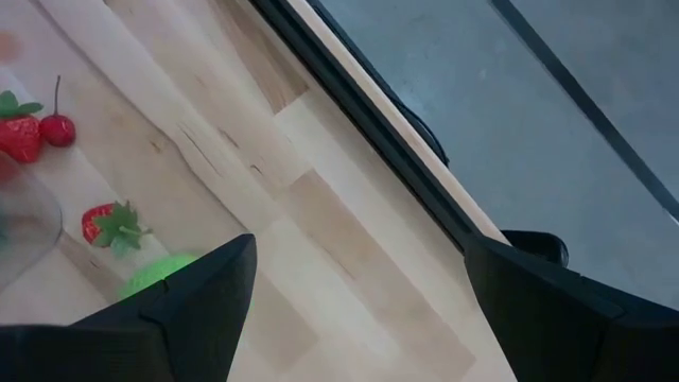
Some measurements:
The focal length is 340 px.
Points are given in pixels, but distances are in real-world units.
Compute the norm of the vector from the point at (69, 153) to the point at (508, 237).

Around 389 mm.

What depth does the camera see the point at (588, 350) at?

Around 63 mm.

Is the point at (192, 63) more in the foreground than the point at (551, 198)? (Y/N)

Y.

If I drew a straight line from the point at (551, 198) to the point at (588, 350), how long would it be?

Around 1463 mm.

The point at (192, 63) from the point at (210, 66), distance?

Around 15 mm.

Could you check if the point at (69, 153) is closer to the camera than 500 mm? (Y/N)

Y.

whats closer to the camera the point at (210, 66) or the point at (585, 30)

The point at (210, 66).

